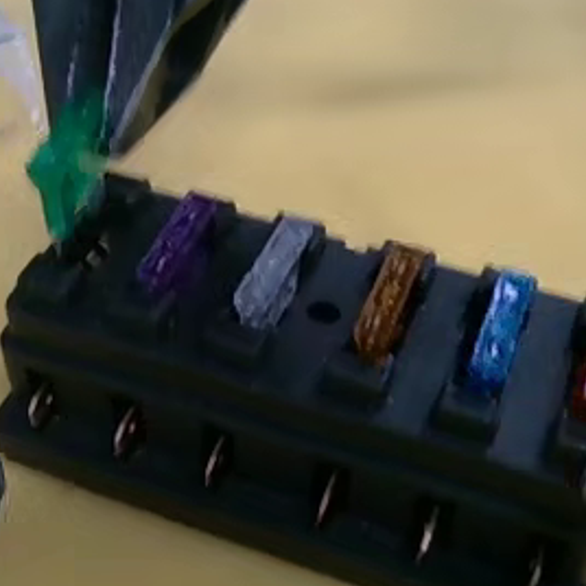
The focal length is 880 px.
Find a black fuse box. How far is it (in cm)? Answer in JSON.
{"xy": [372, 473], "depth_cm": 12.3}
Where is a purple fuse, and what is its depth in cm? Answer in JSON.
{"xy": [173, 263], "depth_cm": 13.2}
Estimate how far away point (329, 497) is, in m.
0.129
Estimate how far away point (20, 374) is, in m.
0.140
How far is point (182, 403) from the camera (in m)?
0.129
